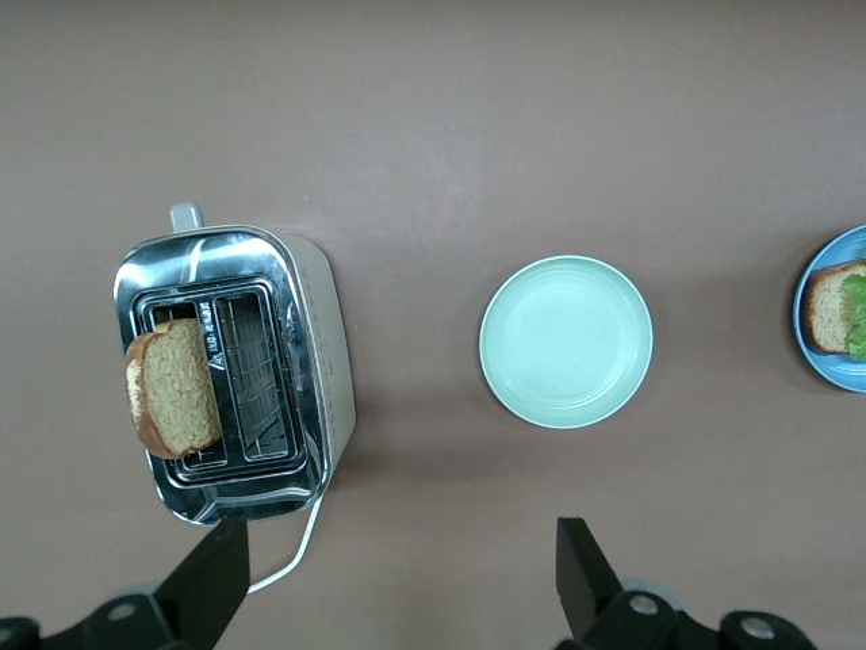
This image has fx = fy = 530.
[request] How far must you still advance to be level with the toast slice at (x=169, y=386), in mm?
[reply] approx. 241 millimetres
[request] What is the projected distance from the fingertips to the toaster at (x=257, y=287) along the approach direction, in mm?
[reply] approx. 263 millimetres
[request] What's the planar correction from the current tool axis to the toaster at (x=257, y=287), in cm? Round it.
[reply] left: 13 centimetres / up: 7 centimetres
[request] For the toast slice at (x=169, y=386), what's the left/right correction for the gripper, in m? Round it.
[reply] left: 0.20 metres
